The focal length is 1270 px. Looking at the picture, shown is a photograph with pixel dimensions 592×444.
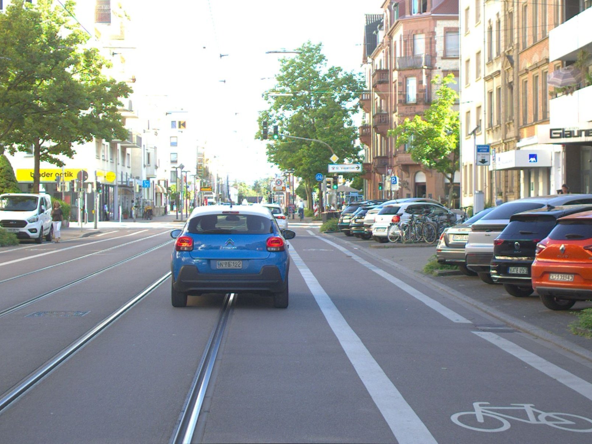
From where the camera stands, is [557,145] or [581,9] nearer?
[581,9]

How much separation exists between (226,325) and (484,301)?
5.93 metres

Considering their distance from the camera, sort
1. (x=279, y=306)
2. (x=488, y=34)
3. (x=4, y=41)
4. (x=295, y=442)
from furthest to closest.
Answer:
(x=488, y=34)
(x=4, y=41)
(x=279, y=306)
(x=295, y=442)

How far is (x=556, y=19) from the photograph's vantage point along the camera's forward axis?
5510 cm

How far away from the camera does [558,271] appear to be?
17.2 metres

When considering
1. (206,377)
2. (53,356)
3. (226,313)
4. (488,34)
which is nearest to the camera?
(206,377)

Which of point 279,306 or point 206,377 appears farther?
point 279,306

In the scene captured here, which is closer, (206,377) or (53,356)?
(206,377)

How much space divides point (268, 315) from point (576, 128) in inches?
1212

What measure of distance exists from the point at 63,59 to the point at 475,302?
27.7 m

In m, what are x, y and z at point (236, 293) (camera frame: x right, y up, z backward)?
(-0.82, -0.98, -17.49)

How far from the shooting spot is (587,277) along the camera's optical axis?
16597 millimetres

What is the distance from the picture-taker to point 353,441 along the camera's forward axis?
26.8 feet

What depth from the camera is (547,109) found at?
187 feet

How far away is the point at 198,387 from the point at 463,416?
7.68ft

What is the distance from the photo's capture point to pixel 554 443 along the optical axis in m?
8.25

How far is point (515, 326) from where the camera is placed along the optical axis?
1672 cm

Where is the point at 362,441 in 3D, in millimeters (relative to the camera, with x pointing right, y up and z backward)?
(431, -1406, -8174)

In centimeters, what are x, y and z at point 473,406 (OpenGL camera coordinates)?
(137, -141, -979)

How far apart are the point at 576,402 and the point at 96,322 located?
7.71 meters

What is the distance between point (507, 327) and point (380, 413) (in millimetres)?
7616

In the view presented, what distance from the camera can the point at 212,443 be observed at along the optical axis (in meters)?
8.06

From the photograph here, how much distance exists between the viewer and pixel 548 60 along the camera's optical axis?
2218 inches
